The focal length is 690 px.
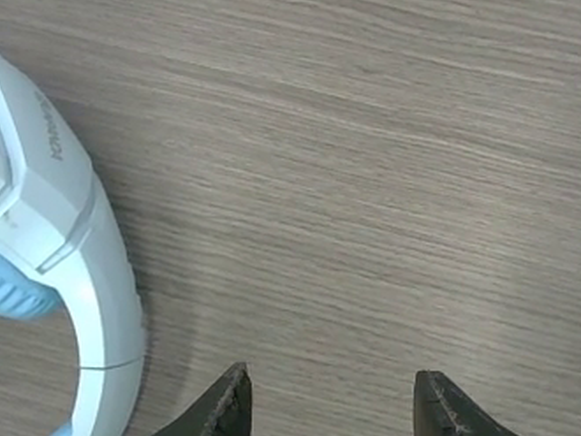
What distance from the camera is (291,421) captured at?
0.906 ft

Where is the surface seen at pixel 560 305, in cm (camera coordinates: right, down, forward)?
(11.0, 3.5, 27.2)

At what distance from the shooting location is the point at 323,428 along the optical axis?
274mm

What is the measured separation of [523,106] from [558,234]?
0.057 metres

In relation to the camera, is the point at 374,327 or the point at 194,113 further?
the point at 194,113

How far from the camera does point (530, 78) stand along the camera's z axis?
11.65 inches

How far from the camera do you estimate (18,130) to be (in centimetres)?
23.7

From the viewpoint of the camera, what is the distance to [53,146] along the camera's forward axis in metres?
0.250

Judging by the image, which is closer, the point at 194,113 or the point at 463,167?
the point at 463,167

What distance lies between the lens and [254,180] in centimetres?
30.2

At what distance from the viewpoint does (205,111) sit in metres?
0.312

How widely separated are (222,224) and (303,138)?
5.1 cm

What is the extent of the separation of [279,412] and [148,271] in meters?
0.081

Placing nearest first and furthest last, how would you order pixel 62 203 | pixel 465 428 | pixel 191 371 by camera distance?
pixel 465 428, pixel 62 203, pixel 191 371

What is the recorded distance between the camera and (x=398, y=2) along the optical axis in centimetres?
31.1

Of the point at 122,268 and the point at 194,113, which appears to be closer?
the point at 122,268

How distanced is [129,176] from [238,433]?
0.202 m

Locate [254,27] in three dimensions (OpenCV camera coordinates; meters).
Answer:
(-0.015, -0.083, 0.318)

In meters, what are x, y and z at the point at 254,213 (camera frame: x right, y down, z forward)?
(-0.015, -0.001, 0.298)

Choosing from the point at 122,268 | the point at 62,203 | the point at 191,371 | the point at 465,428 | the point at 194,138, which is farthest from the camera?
the point at 194,138

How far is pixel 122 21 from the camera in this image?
0.326 metres

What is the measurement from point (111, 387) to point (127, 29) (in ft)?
0.537
